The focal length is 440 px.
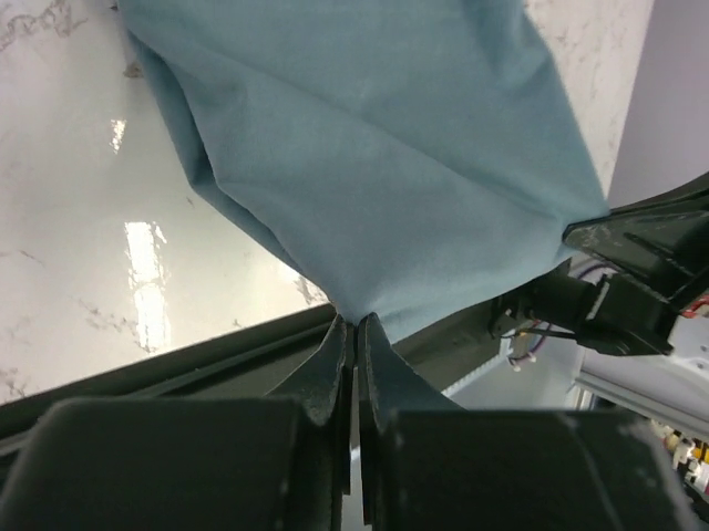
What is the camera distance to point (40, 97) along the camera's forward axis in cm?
16.6

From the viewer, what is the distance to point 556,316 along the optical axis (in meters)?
0.50

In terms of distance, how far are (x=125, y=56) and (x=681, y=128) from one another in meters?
0.77

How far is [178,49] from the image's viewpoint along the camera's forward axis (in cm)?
17.4

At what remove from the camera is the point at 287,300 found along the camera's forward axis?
28.1 cm

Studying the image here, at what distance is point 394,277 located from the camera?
163 mm

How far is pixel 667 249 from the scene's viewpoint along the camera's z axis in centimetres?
27.6

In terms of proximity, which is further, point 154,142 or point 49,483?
point 154,142

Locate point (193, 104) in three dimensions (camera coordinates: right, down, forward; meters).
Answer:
(-0.070, -0.069, 0.181)

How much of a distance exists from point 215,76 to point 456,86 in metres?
0.14

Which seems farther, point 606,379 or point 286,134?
point 606,379

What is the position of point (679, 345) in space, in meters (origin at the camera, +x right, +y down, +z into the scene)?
(0.325, 0.080, 0.438)

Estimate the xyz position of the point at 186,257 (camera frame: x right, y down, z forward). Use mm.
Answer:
(-90, -5, 225)

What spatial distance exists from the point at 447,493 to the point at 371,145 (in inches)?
7.56

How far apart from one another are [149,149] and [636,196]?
2.496 ft

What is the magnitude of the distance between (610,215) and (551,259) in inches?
2.15

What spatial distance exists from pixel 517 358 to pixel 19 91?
22.41 inches

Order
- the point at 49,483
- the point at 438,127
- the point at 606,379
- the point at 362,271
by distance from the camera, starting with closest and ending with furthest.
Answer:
the point at 49,483
the point at 362,271
the point at 438,127
the point at 606,379

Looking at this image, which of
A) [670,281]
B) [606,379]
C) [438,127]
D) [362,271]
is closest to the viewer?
[362,271]

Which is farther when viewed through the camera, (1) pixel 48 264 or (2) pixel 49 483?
(1) pixel 48 264

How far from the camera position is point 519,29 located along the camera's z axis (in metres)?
0.25

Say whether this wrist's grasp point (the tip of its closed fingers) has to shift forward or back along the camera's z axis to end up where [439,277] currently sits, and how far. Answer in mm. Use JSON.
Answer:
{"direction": "forward", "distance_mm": 32}

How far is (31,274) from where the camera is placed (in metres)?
0.18

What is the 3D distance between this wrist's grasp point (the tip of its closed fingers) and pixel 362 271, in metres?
0.02

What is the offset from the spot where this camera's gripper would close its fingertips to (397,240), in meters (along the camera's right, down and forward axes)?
(0.017, -0.030, 0.031)

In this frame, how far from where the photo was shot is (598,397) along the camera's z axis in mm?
838

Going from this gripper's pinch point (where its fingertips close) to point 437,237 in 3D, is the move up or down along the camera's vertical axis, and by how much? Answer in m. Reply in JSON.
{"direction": "up", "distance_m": 0.032}
